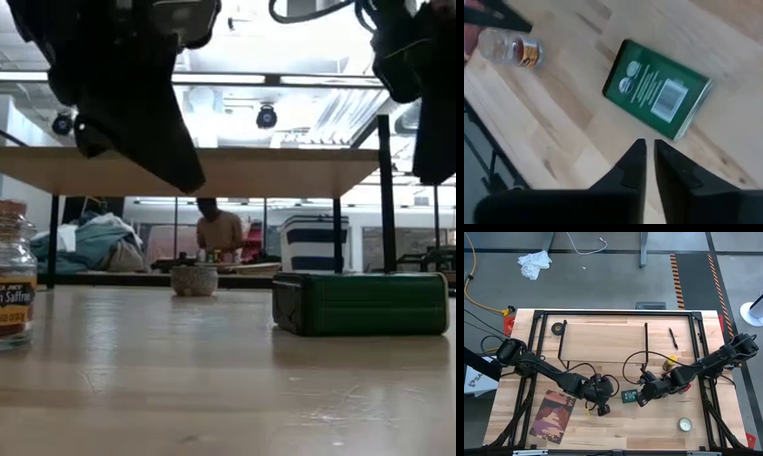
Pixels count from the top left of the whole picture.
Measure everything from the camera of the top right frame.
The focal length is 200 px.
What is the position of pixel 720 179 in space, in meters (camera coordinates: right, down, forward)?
(0.034, 0.021, 0.060)

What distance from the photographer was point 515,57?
0.250 m

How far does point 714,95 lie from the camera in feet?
0.540

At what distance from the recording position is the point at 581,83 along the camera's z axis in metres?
0.242

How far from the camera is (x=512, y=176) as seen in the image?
33.0cm

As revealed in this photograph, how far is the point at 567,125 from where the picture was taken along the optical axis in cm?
26.0

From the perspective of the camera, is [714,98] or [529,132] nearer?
[714,98]

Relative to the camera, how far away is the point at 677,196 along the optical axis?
2.59 inches

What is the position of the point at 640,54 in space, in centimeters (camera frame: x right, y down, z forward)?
(2.3, -4.8, 16.6)

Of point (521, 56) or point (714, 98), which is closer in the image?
point (714, 98)

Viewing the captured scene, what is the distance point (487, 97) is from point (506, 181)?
0.143 metres

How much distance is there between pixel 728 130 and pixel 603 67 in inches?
5.49

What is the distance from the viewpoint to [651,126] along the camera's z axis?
0.165 metres

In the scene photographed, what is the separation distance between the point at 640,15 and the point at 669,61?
7.0cm

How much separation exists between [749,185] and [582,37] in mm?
223

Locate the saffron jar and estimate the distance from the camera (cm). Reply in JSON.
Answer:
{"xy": [510, 48], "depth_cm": 24.4}

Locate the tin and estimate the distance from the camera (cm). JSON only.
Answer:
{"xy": [656, 89], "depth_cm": 16.0}

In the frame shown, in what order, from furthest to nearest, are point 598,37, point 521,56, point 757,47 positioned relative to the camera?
point 521,56
point 598,37
point 757,47

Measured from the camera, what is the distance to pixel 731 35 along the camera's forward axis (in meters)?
0.153
